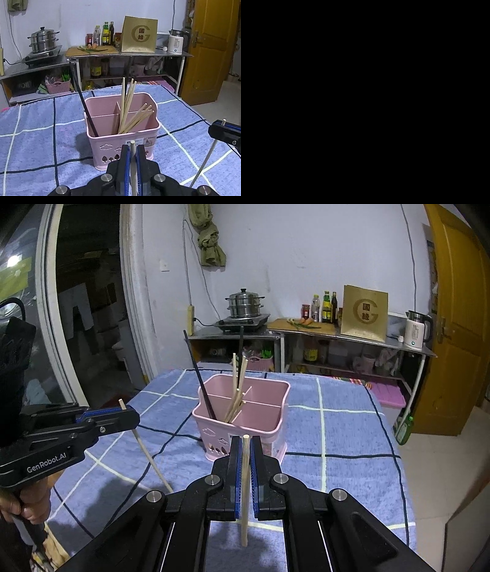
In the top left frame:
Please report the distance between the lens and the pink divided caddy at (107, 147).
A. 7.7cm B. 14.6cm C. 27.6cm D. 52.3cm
C
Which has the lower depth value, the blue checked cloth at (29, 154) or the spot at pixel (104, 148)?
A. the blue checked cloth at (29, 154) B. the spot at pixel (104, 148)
B
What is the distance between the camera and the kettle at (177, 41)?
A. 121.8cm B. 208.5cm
A
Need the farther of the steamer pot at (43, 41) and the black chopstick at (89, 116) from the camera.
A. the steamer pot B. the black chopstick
A
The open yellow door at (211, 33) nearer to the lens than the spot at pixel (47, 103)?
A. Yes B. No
B
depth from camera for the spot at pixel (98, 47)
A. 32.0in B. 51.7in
B
